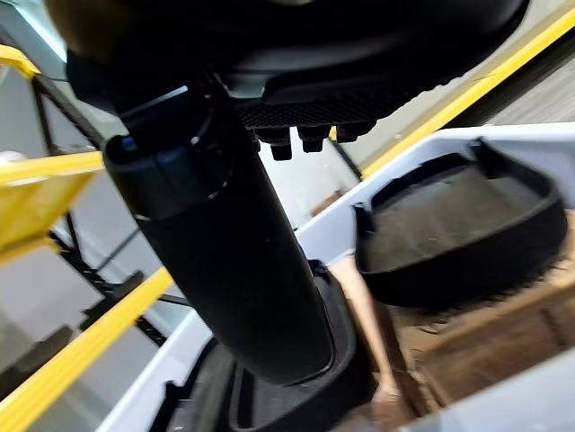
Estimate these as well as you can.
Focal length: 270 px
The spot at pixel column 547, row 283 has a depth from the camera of 6.2 inches.
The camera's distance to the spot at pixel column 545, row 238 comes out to 6.2 inches.
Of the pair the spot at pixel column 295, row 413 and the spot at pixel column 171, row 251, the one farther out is the spot at pixel column 295, row 413.
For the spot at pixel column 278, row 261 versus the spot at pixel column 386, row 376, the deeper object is the spot at pixel column 386, row 376.
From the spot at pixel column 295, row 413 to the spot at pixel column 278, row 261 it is 7.4 inches.
